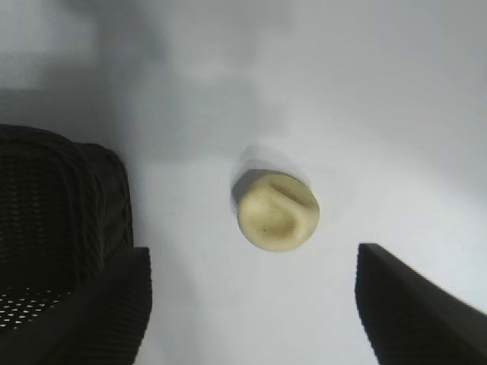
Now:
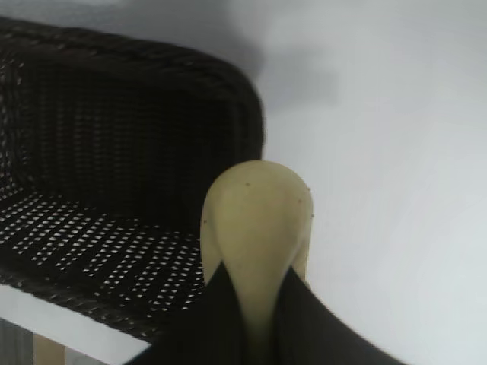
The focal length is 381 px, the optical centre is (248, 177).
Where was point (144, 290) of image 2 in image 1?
out of view
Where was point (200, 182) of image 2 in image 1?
hidden
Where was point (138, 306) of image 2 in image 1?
out of view
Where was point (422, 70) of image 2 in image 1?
[255, 105]
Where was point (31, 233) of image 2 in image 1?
out of view
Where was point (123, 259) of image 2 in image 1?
out of view
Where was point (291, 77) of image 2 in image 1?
[150, 126]
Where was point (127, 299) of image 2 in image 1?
out of view
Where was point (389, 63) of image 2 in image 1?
[228, 103]
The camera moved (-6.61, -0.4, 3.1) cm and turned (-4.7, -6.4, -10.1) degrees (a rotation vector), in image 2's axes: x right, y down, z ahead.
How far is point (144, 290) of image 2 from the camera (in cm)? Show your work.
Match in image 1: out of view, so can't triangulate
Estimated depth ≈ 28.8 cm
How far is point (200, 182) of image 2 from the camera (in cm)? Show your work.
Match in image 1: hidden, so can't triangulate
Estimated depth ≈ 32.2 cm
